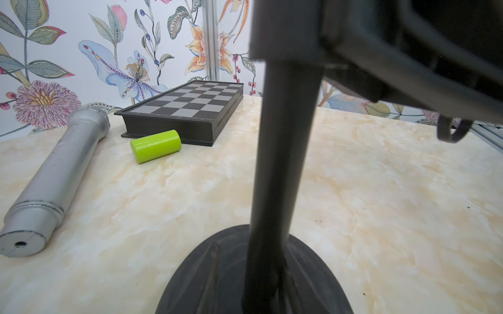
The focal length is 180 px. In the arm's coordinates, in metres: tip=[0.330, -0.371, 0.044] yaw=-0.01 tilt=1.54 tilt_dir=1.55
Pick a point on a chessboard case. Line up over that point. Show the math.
Chessboard case: at (182, 110)
Where the gripper would land: (246, 295)
Gap right in the image: about -0.113 m
Gap up in the image: about 0.241 m
Image right, in the arm's axes = (cos(yaw), sin(yaw)) = (cos(-0.01), sin(-0.01)) = (1.000, -0.010)
Image up, in the arm's axes = (-sin(yaw), cos(yaw)) = (0.010, 1.000)
Move = gap right * image right + gap up * image up = -0.113 * (1.000, -0.010) + 0.241 * (0.010, 1.000) = (-0.111, 0.242) m
Target = tip + move = (0.330, -0.371) + (-0.111, 0.242) = (0.219, -0.129) m
Distance to move = sqrt((-0.111)^2 + 0.242^2) = 0.266 m
Lined up before the move (within 0.02 m)? 0.266 >= 0.02, so no
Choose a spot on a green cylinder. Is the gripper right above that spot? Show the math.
Green cylinder: at (152, 146)
Where the gripper would land: (246, 295)
Gap right in the image: about -0.122 m
Gap up in the image: about 0.145 m
Image right, in the arm's axes = (cos(yaw), sin(yaw)) = (cos(-0.01), sin(-0.01)) = (1.000, -0.010)
Image up, in the arm's axes = (-sin(yaw), cos(yaw)) = (0.010, 1.000)
Move = gap right * image right + gap up * image up = -0.122 * (1.000, -0.010) + 0.145 * (0.010, 1.000) = (-0.121, 0.146) m
Target = tip + move = (0.330, -0.371) + (-0.121, 0.146) = (0.209, -0.225) m
Distance to move = sqrt((-0.121)^2 + 0.146^2) = 0.190 m
Lined up (within 0.02 m)? 0.190 >= 0.02, so no
